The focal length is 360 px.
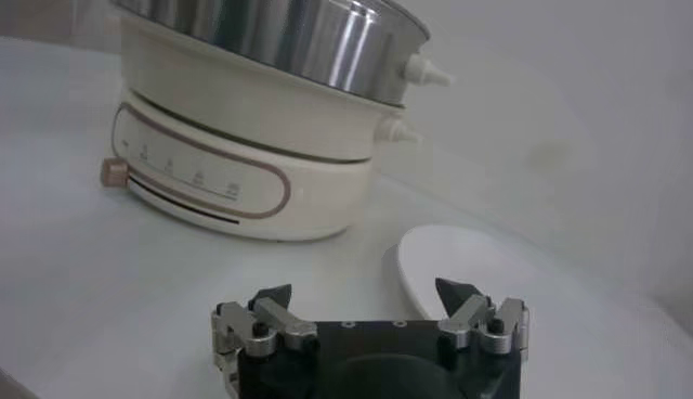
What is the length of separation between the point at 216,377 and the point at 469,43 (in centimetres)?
62.8

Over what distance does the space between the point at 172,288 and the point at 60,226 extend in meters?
0.101

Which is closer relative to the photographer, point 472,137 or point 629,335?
point 629,335

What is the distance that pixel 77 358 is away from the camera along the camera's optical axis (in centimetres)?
17.8

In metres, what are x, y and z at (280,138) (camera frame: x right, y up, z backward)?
(-0.055, 0.055, -0.288)

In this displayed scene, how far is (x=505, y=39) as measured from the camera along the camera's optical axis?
1.946 ft

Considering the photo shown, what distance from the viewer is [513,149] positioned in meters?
0.624

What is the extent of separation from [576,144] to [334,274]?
0.500 m

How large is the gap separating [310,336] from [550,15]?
2.112ft

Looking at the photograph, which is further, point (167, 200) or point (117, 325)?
point (167, 200)

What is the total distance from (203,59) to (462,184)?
1.724 feet

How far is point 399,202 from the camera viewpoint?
592 millimetres

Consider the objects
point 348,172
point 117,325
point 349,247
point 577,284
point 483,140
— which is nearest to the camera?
point 117,325

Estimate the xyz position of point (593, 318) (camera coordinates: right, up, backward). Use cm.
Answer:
(29.3, -13.4, -42.3)

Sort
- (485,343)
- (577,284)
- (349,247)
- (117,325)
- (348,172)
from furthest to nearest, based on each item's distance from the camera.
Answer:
(577,284), (349,247), (348,172), (117,325), (485,343)

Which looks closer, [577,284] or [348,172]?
[348,172]

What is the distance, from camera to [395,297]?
1.073 feet

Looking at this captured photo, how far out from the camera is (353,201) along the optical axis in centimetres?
37.4

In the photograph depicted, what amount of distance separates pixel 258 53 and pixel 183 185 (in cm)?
12.3

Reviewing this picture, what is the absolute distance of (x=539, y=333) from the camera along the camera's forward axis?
35.0 centimetres

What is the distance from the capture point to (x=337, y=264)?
0.346 meters

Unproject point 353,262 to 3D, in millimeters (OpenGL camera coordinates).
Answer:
(4, -57, -357)

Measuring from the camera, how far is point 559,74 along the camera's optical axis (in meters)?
0.576
